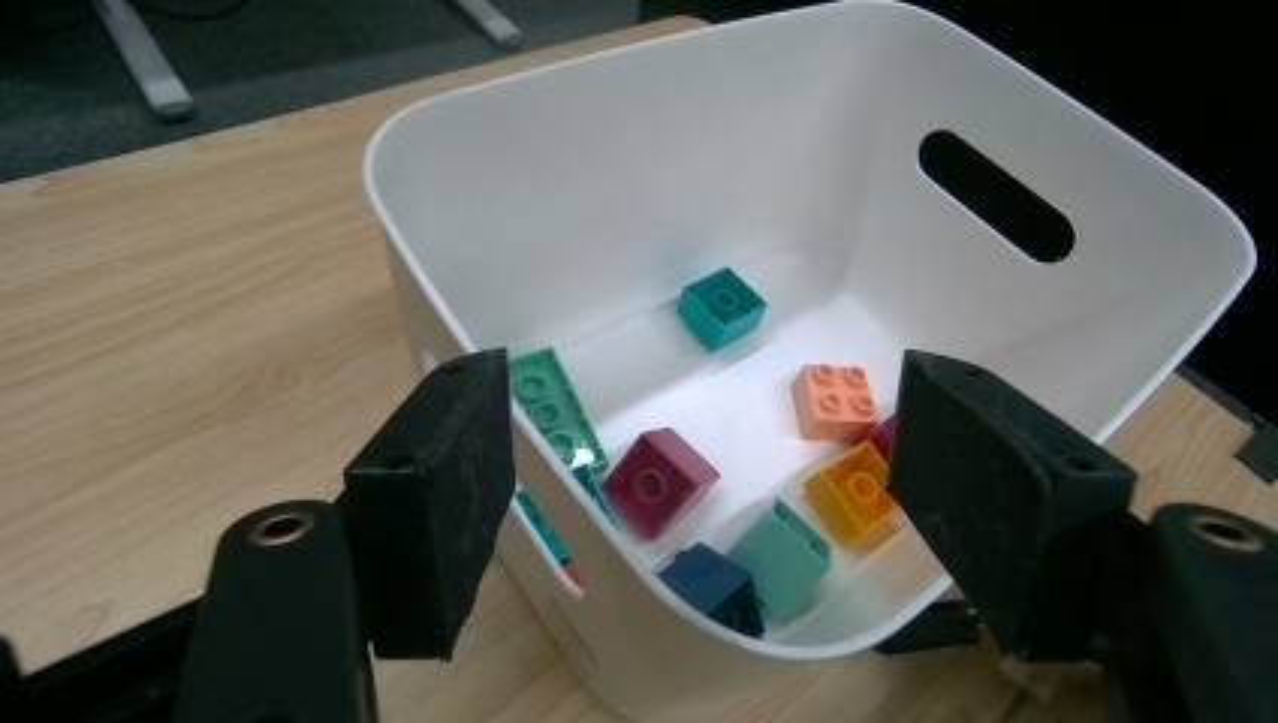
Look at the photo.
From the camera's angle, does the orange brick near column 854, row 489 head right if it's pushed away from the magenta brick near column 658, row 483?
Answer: yes
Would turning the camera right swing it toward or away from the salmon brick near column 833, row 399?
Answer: toward
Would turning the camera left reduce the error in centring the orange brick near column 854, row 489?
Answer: no
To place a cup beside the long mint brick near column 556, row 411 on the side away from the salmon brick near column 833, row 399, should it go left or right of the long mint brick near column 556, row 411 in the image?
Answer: left
